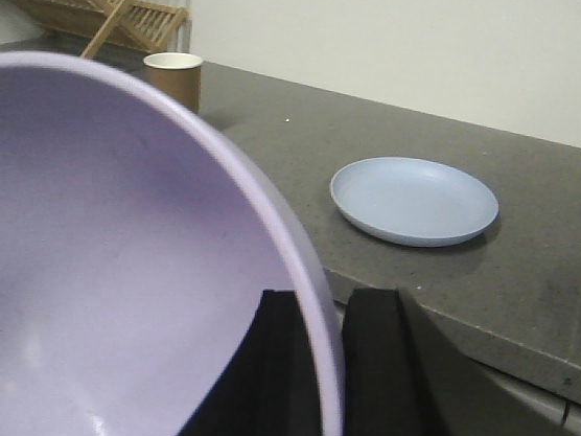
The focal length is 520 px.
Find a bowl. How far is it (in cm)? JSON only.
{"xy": [125, 268], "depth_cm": 15.6}
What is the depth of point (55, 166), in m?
0.140
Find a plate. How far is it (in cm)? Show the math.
Pixel: (415, 201)
Edges: (329, 190), (498, 214)
Apparent size = √((498 - 329)² + (214 - 190)²) = 171 px
True size ≈ 21.9 cm
Depth = focal length × true size / apparent size = 520 × 21.9 / 171 = 66.6 cm
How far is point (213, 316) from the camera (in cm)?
15.1
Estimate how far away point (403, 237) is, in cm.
60.8
